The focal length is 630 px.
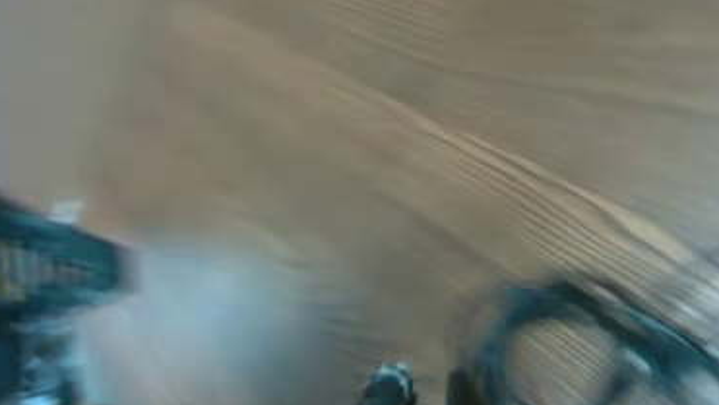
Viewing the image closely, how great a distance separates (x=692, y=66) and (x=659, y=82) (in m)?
0.022

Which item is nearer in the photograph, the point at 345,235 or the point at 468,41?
the point at 468,41

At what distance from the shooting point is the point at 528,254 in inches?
16.47

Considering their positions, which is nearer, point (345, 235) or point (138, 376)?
point (345, 235)

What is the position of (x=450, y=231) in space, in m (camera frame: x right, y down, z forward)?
(0.069, 0.021, 0.467)

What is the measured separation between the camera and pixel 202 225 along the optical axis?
69.1 cm

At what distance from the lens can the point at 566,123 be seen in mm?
419

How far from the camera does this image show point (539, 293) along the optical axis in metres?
0.406

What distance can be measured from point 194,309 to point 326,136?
0.748 ft

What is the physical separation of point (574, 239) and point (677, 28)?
153 millimetres

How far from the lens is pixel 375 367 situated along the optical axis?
0.488 meters

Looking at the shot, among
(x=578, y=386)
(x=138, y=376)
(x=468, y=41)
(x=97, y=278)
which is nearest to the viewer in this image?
(x=97, y=278)

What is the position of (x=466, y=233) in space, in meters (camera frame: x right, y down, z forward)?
(0.079, 0.023, 0.457)

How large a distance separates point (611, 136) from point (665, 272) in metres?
0.096

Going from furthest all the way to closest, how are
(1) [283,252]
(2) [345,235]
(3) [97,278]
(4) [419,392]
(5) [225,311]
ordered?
(5) [225,311] → (1) [283,252] → (2) [345,235] → (4) [419,392] → (3) [97,278]

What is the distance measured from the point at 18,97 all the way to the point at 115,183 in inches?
6.18

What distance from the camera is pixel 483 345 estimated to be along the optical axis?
1.399 ft

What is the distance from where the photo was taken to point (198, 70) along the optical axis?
0.777 metres

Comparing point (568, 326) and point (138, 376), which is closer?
point (568, 326)

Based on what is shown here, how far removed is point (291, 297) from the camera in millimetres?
570

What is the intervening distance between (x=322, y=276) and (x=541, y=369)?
0.218 metres

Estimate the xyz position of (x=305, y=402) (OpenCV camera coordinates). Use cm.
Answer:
(-4.2, 16.2, 53.0)

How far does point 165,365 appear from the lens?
67.6 centimetres
